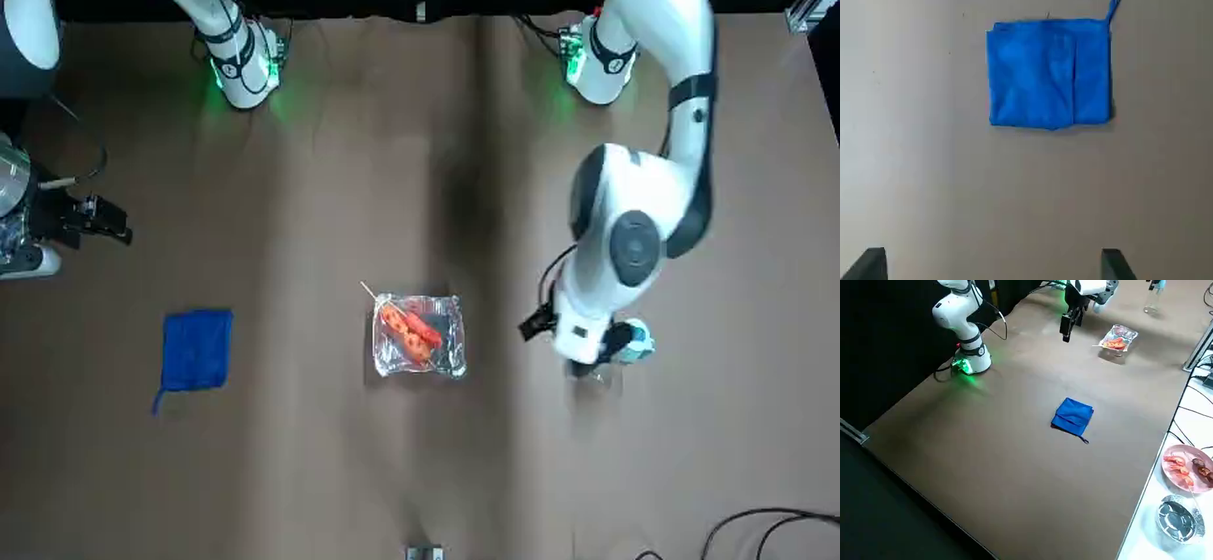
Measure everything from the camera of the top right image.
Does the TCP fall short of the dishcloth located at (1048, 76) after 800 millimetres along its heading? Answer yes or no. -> No.
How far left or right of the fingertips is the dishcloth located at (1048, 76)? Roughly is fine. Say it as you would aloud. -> Fifty-two millimetres to the right.
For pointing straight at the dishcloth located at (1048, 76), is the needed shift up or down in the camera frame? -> Up.
